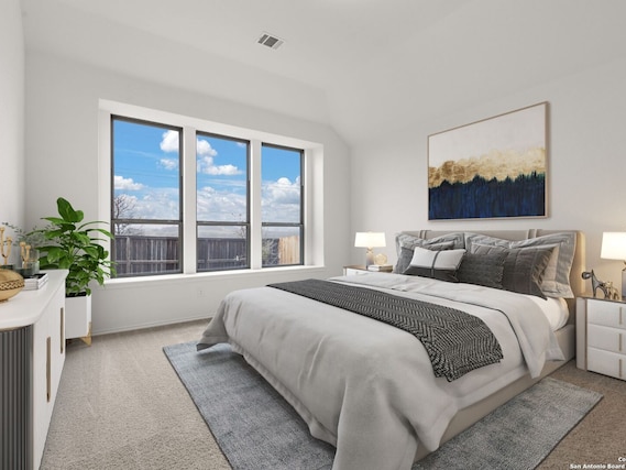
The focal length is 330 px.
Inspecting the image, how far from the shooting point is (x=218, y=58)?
12.3ft

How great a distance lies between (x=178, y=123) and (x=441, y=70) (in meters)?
3.26

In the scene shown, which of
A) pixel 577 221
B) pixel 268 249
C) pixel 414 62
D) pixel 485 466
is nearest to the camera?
pixel 485 466

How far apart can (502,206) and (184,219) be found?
3883 mm

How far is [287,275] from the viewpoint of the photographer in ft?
16.4

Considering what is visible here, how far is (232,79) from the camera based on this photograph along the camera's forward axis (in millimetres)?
4018

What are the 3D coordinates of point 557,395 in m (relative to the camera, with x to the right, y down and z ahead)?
(1.63, 1.07, 2.19)

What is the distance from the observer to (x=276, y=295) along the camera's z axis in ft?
8.56

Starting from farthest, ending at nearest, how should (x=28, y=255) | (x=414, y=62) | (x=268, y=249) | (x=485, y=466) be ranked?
1. (x=268, y=249)
2. (x=414, y=62)
3. (x=28, y=255)
4. (x=485, y=466)

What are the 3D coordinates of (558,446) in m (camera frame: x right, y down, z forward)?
(1.27, 1.09, 1.69)

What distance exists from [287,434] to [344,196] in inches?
165

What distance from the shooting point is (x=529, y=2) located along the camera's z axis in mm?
2677

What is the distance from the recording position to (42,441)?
145 centimetres

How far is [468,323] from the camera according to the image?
6.03 ft

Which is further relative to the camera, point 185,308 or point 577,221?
point 185,308

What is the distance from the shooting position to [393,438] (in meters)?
1.35

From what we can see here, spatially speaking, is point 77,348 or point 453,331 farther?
point 77,348

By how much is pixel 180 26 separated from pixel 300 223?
319 cm

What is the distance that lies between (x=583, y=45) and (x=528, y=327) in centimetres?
248

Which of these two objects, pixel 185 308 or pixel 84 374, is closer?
pixel 84 374

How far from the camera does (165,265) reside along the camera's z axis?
4352 millimetres

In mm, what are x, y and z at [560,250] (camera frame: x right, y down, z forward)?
(2164, 135, 2863)

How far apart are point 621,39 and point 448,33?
135cm
